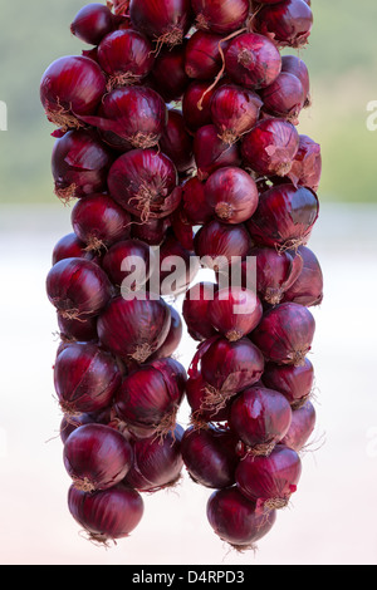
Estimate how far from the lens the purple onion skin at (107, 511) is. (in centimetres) 90.9 cm.
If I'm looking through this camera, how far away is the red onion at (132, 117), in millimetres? 882 mm.
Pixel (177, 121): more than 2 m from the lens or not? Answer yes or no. No.
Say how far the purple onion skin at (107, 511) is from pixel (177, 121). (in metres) 0.369 m.
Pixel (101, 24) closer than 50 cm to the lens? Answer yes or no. No.
